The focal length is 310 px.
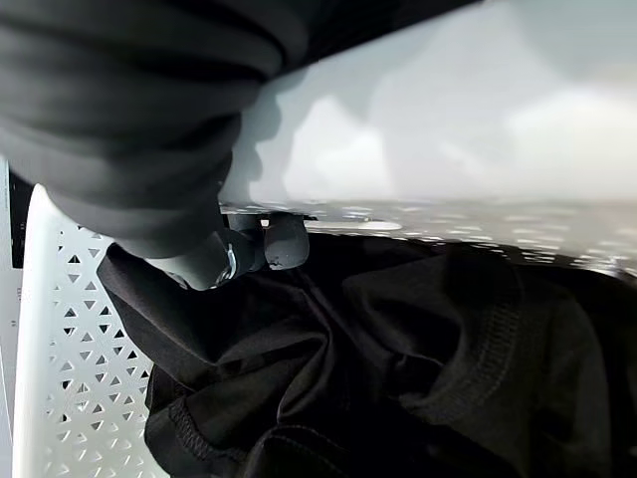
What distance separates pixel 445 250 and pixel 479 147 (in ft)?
0.334

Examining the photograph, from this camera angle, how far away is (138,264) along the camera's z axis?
130mm

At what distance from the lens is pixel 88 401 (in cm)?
17.5

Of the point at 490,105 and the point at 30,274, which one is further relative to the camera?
the point at 30,274

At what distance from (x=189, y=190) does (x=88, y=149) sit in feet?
0.058

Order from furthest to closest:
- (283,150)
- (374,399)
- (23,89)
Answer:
(374,399) > (283,150) > (23,89)

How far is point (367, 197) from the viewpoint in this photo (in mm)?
60

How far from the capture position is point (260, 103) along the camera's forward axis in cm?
6.3

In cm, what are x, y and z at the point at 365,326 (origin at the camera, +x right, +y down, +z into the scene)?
(2.8, 3.2, 13.8)

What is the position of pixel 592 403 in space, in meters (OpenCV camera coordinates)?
(0.107, 0.055, 0.114)

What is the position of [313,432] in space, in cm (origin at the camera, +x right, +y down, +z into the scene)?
(0.4, 7.0, 12.4)

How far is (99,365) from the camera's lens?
0.177m

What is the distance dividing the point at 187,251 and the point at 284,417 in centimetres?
9.1

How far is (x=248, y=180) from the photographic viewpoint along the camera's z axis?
75mm

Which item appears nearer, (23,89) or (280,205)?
(23,89)

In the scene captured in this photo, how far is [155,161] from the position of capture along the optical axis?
51 millimetres

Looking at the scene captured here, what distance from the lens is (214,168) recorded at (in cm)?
6.2

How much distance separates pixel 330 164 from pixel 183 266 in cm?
4.4

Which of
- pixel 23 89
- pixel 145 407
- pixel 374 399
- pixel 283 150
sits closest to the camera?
pixel 23 89

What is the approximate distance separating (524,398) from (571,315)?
0.129 ft

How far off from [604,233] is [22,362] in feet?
0.752

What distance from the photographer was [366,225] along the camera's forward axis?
0.365 feet

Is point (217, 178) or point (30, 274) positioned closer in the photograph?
point (217, 178)
